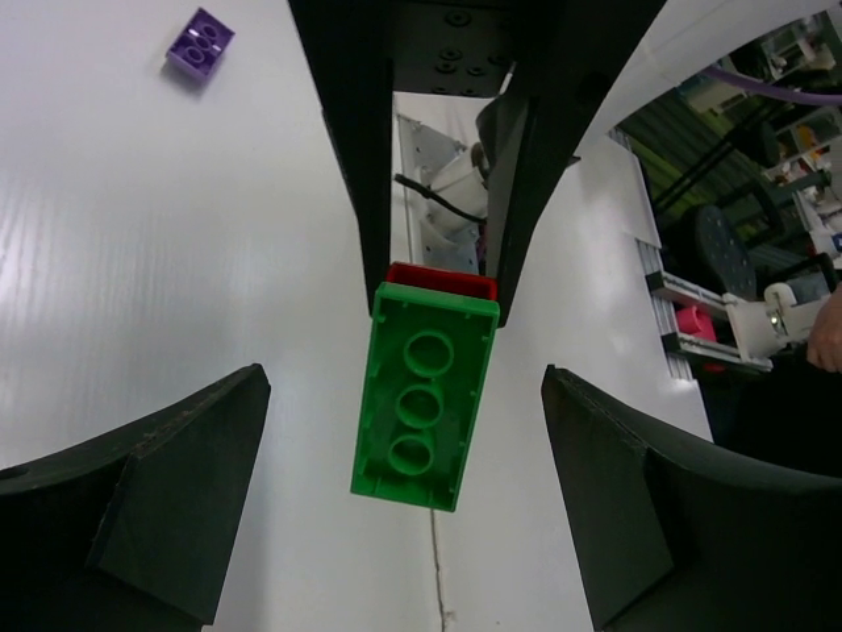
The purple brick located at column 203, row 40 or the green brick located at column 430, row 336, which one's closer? The green brick.
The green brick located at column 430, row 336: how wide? 0.032 m.
